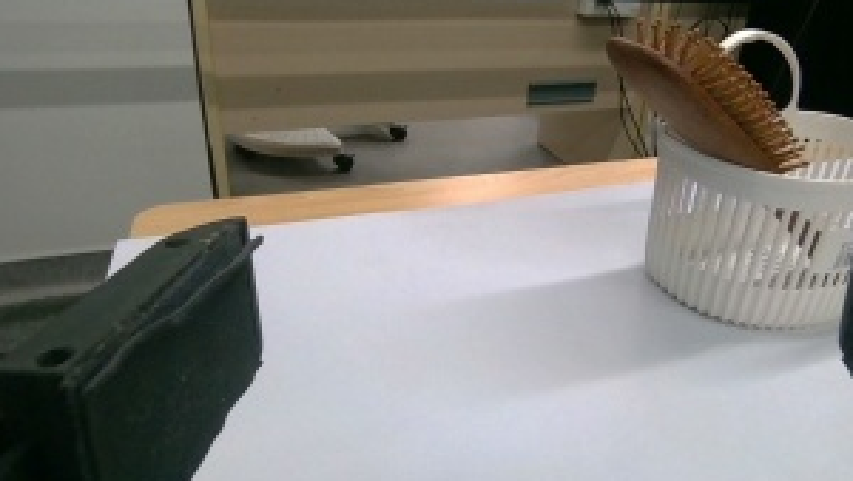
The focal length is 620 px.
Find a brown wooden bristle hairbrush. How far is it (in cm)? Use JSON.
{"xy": [712, 101], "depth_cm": 30.3}
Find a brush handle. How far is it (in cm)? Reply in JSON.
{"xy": [752, 35], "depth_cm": 39.0}
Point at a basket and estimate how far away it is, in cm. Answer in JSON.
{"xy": [752, 229], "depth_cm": 33.5}
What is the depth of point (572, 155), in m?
2.155
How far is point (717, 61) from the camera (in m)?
0.313
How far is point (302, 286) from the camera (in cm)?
37.2
